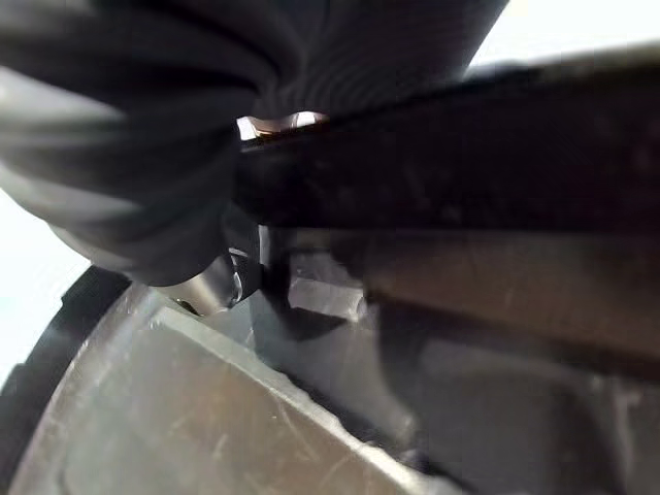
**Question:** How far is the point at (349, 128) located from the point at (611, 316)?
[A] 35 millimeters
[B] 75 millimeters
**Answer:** [B]

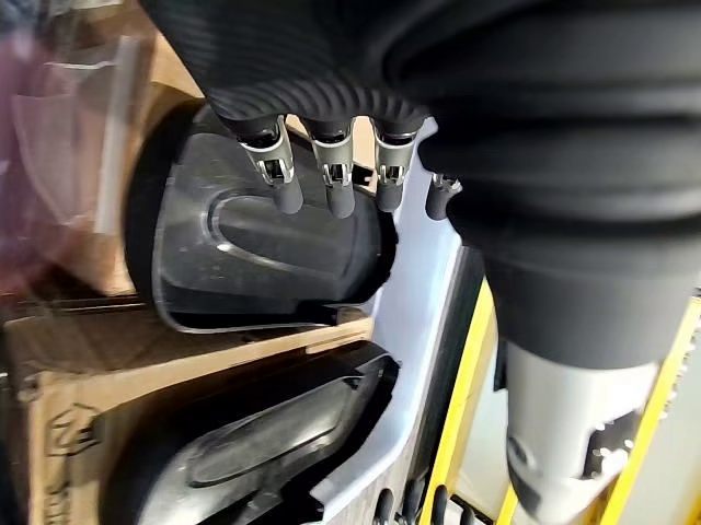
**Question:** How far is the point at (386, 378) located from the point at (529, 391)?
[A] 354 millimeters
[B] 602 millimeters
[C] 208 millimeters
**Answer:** [A]

